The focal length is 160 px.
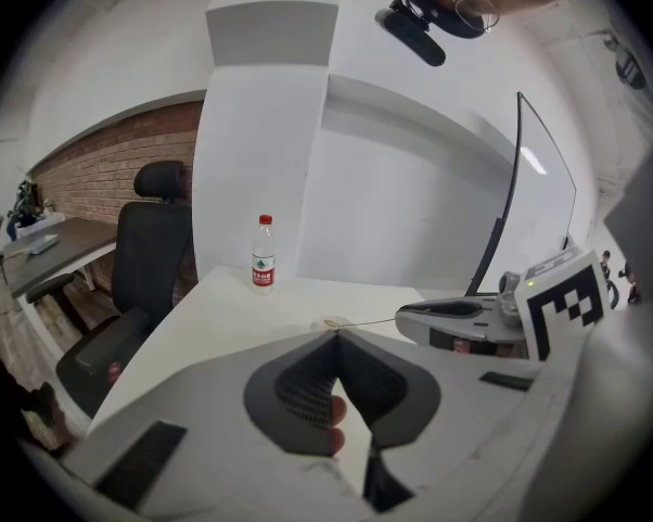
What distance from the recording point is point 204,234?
501 mm

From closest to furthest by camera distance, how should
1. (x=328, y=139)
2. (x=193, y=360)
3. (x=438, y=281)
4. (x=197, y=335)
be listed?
1. (x=193, y=360)
2. (x=197, y=335)
3. (x=328, y=139)
4. (x=438, y=281)

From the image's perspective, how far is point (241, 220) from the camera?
0.488 m

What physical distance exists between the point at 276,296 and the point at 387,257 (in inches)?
22.29

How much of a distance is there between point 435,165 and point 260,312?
2.983 feet

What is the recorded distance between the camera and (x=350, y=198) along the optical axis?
0.654 metres

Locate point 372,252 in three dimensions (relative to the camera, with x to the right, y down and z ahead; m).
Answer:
(0.220, -0.041, 0.764)

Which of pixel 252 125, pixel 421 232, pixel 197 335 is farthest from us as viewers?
pixel 421 232

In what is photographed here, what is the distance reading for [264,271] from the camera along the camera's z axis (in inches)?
16.18

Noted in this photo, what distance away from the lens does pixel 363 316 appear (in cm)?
45.0

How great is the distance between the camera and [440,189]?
2.150 ft

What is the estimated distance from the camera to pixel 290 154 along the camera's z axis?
41.5 centimetres

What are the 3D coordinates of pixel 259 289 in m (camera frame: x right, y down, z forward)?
(-0.185, 0.080, 0.434)

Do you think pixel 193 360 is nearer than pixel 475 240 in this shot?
Yes

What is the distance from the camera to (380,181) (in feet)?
2.076

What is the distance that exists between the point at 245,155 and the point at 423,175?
2.383 feet

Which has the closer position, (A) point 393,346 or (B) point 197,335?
(A) point 393,346

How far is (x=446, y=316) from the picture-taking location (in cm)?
13.2

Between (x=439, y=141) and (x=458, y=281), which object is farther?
(x=458, y=281)

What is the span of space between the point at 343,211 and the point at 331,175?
0.516 ft

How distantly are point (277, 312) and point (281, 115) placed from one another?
55.6 cm

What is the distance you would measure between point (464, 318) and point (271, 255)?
40.2 centimetres

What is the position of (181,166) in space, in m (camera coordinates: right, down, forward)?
(-0.650, -0.416, 0.517)
